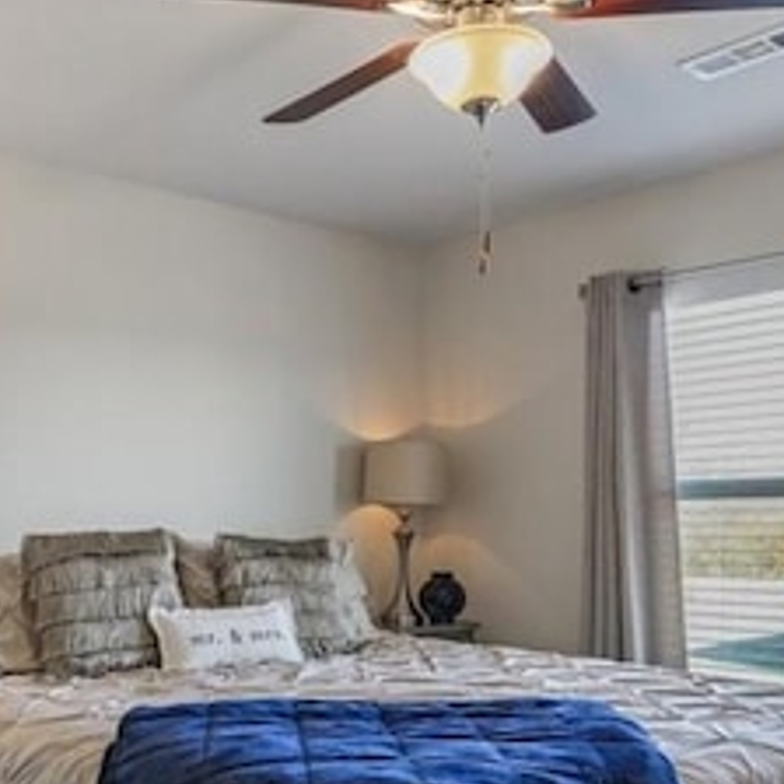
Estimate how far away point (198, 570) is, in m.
3.663
